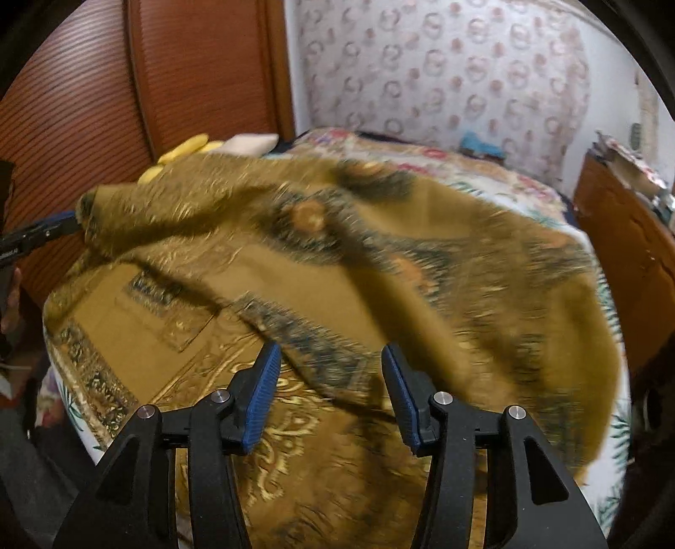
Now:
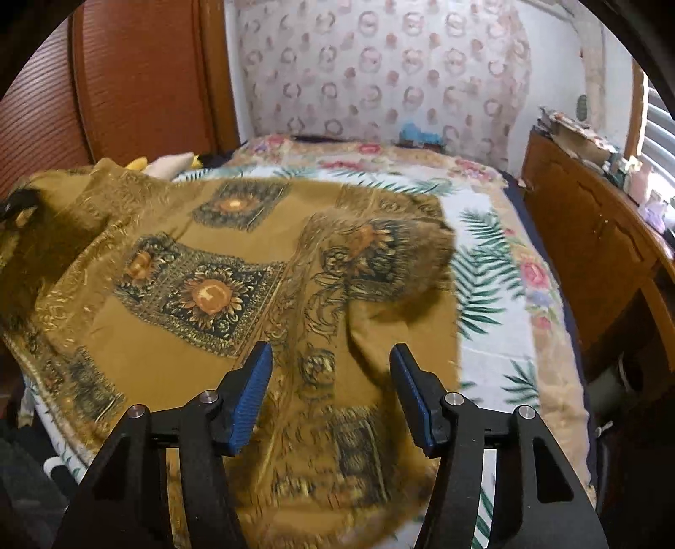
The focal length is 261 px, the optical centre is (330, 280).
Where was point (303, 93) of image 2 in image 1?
[365, 89]
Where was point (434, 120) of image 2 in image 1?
[494, 131]
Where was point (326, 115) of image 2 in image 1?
[387, 114]
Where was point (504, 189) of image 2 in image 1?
[564, 213]
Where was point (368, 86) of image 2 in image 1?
[431, 89]
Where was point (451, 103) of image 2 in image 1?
[512, 116]
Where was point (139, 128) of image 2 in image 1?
[198, 104]
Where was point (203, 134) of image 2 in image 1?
[264, 120]
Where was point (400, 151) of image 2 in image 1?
[466, 161]
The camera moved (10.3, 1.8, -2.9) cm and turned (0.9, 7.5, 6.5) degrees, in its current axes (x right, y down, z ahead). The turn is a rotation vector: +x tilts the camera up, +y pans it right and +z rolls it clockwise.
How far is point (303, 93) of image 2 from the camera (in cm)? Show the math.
Match in image 1: (365, 89)
Lens distortion: too large to triangulate
Depth ≈ 168.0 cm
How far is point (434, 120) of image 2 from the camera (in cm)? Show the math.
Match in image 1: (494, 131)
Lens distortion: too large to triangulate
Depth ≈ 155.8 cm
